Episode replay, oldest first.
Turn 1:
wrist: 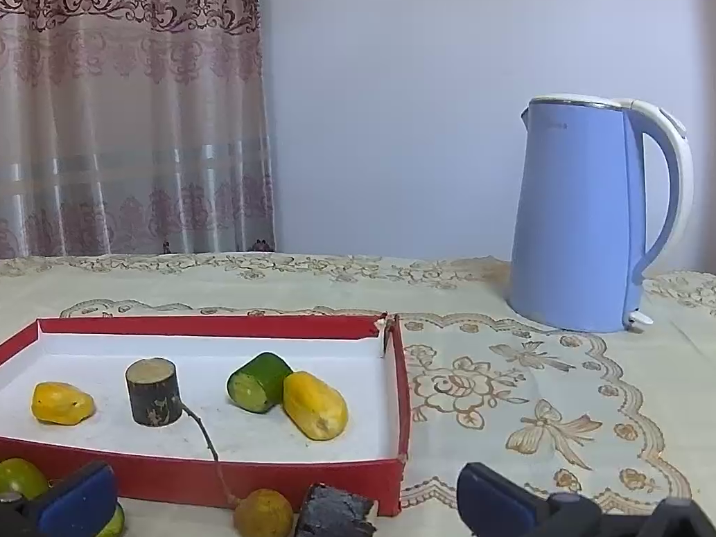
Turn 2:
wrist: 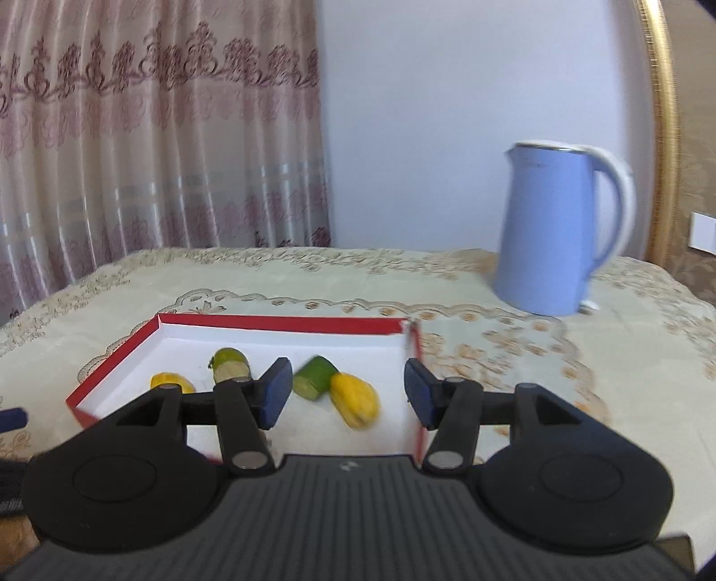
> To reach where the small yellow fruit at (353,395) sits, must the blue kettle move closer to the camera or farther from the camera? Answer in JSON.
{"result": "closer"}
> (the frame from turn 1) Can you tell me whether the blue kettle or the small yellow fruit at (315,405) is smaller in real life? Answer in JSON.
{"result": "small yellow fruit"}
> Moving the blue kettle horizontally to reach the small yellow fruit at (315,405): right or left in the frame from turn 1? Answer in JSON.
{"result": "left"}
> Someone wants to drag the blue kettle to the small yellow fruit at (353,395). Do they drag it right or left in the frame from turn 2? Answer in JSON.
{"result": "left"}
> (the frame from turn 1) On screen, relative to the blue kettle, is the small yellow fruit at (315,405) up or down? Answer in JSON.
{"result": "down"}
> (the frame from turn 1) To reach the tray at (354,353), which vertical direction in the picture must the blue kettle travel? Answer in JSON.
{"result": "down"}
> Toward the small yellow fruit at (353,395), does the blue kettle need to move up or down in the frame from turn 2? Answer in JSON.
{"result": "down"}
